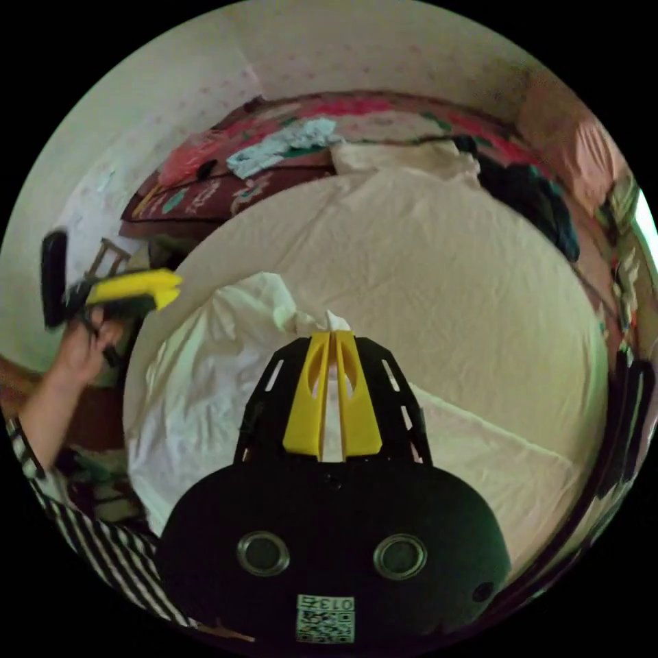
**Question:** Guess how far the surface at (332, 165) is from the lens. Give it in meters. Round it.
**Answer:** Approximately 0.39m.

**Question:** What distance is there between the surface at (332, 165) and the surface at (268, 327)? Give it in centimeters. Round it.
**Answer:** The distance is about 47cm.

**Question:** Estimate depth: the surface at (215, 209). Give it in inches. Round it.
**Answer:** Maybe 18in.

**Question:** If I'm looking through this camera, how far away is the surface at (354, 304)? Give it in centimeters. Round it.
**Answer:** 23cm from the camera.

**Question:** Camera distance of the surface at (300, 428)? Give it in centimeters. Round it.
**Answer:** I'd estimate 6cm.

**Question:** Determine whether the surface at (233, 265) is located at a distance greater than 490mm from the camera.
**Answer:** no

